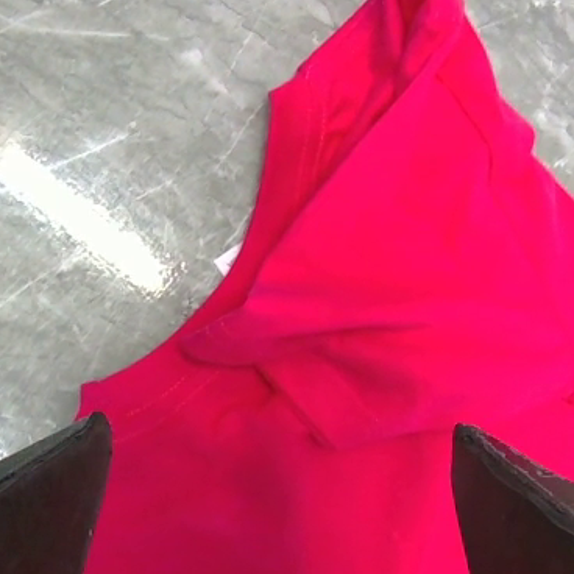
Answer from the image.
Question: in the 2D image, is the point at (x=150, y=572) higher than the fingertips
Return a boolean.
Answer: False

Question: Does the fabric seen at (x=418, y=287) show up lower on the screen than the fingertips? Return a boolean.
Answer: False

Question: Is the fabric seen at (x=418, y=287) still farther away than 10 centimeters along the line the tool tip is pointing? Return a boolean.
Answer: True

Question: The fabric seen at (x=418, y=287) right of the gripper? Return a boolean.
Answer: True

